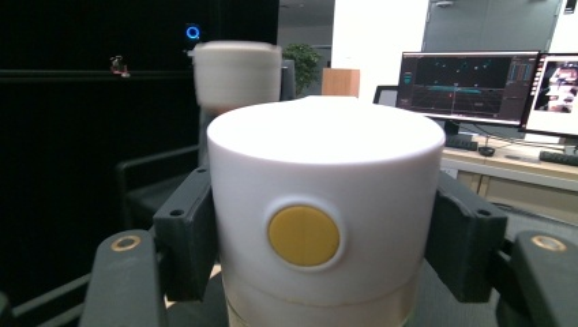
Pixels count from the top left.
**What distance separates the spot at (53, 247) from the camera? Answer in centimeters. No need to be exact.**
111 centimeters.

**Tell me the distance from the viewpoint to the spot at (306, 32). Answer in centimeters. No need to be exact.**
451 centimeters.

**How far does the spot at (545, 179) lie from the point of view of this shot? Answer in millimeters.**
1111 millimeters.

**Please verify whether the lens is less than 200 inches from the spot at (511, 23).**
Yes.

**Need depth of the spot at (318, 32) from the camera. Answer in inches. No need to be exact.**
173 inches.

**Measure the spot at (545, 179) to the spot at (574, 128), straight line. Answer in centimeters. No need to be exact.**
33 centimeters.

